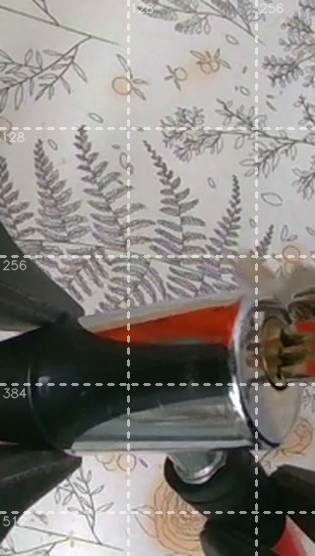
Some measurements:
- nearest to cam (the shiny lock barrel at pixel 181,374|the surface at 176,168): The shiny lock barrel at pixel 181,374.
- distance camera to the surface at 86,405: 11.7 cm.
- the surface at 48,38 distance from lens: 32.2 cm.
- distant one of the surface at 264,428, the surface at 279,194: The surface at 279,194.
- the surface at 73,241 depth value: 31.0 cm.
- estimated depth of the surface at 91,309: 30.6 cm.
